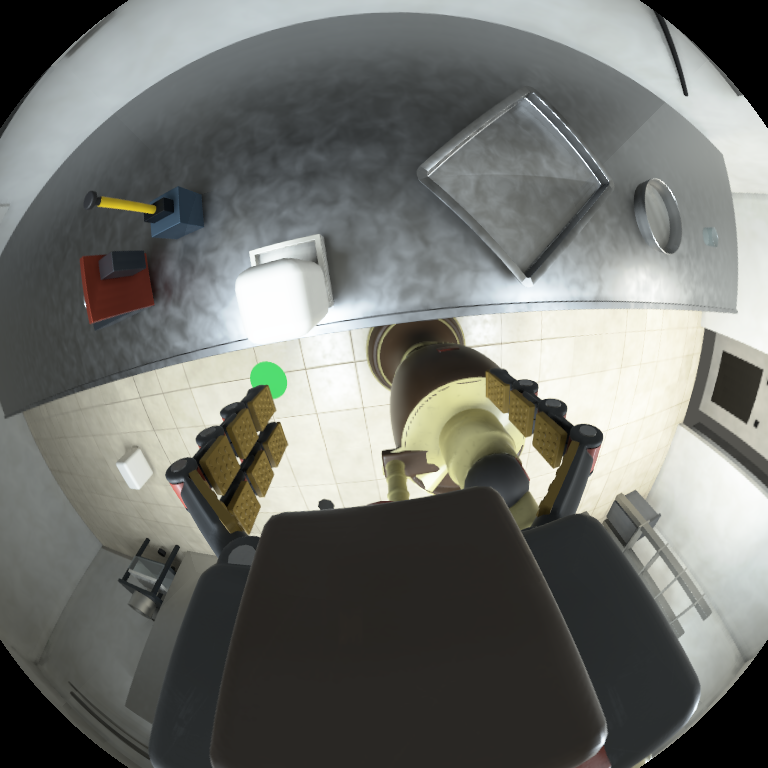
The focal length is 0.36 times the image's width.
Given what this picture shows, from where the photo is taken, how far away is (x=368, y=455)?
73.23 inches

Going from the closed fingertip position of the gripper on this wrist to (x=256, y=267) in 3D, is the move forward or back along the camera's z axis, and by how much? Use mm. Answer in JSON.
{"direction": "forward", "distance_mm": 196}

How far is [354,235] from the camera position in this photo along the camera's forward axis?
58.2 centimetres

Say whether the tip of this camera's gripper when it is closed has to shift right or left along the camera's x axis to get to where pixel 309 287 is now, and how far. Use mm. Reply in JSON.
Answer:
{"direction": "left", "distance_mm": 115}

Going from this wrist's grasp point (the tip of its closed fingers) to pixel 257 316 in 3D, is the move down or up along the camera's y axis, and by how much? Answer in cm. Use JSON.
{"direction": "up", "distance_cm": 11.1}

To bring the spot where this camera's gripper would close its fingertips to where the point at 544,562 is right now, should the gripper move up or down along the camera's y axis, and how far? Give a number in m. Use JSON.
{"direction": "down", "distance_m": 0.022}

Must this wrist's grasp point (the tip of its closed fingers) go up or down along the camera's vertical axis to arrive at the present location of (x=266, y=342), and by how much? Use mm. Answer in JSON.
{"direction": "up", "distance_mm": 75}

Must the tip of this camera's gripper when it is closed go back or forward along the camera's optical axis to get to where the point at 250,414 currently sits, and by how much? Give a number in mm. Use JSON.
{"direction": "back", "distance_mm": 30}

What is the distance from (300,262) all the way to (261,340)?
0.444ft

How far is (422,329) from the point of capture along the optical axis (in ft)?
4.171

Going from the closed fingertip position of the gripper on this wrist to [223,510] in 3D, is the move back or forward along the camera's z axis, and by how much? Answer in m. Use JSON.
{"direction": "back", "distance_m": 0.105}

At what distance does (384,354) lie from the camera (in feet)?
4.455

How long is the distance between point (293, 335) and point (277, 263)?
0.113 metres

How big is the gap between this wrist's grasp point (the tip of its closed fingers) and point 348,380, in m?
1.494

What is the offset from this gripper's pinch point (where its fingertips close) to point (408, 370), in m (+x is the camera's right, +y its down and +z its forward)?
(0.068, -0.046, 0.583)

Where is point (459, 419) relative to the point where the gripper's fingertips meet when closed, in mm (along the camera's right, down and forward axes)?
(167, 68, 423)

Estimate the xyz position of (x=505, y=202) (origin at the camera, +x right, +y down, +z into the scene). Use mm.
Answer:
(306, -457, 549)

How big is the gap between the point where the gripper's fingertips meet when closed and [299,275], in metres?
0.293

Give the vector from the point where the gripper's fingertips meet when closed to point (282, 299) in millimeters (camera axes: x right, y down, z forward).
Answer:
(-146, -133, 205)

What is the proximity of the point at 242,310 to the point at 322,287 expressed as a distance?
0.182 metres
